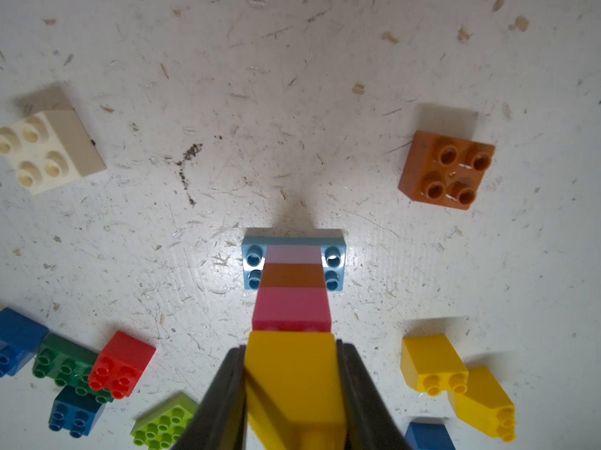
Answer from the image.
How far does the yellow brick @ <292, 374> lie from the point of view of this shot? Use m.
0.081 m.
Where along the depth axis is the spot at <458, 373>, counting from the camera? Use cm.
16.9 cm.
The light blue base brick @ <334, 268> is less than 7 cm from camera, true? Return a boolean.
False
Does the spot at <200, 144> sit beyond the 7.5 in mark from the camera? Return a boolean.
False
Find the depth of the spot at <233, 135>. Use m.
0.138 m.
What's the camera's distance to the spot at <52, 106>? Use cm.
12.9 cm.
